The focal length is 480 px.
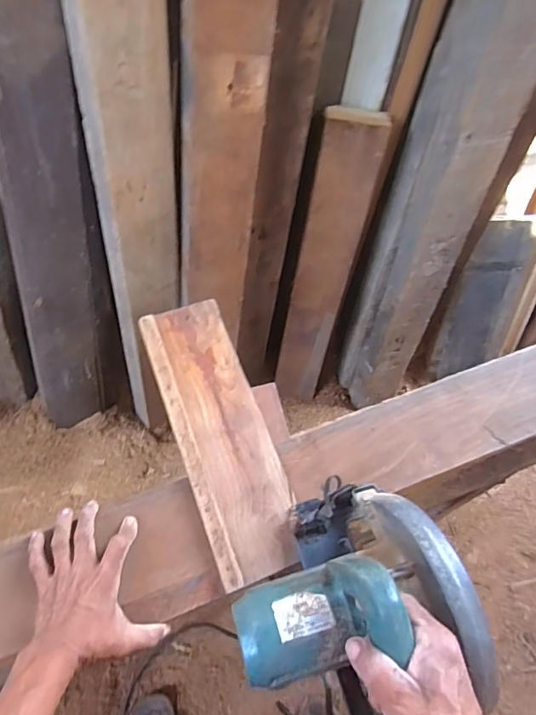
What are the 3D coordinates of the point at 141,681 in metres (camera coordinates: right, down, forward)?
(-0.293, 0.750, 1.118)

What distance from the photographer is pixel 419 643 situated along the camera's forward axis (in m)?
0.376

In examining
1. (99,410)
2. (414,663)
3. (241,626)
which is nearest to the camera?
(414,663)

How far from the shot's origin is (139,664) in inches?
44.44

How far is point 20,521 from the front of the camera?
102.8 cm

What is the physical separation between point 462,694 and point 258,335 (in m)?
0.872

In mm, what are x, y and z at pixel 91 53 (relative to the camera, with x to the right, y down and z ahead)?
(-233, -402, 637)

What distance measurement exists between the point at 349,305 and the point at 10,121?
0.780 m

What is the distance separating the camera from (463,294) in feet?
3.808

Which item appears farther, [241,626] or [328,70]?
[328,70]

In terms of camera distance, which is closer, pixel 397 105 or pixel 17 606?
pixel 17 606

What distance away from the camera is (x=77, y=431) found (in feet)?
3.821

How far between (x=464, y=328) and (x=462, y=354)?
0.085 m

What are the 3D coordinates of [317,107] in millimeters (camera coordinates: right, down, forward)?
(91, -455, 879)

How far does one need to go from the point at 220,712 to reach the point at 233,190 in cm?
113.5

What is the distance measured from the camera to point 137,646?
0.520m

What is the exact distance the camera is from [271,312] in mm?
1135

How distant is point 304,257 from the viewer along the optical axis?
995 millimetres

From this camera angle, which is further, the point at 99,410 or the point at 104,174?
the point at 99,410

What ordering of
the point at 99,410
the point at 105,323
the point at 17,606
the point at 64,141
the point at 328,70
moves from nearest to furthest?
the point at 17,606, the point at 64,141, the point at 328,70, the point at 105,323, the point at 99,410

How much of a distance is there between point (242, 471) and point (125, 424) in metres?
0.656

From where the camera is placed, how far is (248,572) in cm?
56.9

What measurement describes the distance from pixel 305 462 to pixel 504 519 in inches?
35.55
